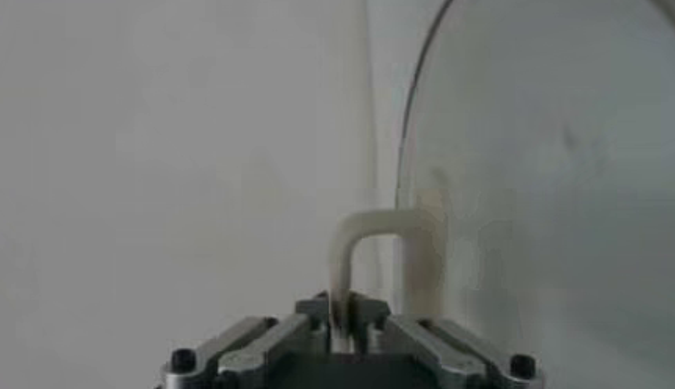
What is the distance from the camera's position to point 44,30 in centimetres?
40.0

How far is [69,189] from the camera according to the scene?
41.3 centimetres

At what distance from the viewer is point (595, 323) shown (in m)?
0.198

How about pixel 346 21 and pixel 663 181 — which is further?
pixel 346 21

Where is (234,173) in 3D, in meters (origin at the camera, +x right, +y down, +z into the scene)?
(-0.088, -0.018, 0.432)

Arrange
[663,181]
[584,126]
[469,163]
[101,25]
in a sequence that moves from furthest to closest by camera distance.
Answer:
[101,25]
[469,163]
[584,126]
[663,181]

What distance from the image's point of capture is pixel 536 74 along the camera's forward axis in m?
0.217

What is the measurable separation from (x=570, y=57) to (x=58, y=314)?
1.372 ft

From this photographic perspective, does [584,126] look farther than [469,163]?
No

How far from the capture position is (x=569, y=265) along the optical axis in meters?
0.210

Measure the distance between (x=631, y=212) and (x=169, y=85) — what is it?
0.353 metres

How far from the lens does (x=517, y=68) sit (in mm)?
231

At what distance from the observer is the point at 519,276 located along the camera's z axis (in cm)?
24.7

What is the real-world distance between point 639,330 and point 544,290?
0.173ft

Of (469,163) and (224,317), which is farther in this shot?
(224,317)

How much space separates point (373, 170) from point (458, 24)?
7.29 inches

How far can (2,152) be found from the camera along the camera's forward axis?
15.87 inches

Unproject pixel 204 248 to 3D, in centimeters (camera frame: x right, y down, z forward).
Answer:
(-11.3, 4.5, 43.3)

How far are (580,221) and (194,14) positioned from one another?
0.341 m

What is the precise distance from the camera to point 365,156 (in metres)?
0.447

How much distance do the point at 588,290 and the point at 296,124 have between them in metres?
0.287

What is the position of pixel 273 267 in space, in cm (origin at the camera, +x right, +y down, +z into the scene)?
(-5.6, 6.2, 44.3)

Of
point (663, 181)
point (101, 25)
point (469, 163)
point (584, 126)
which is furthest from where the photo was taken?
point (101, 25)
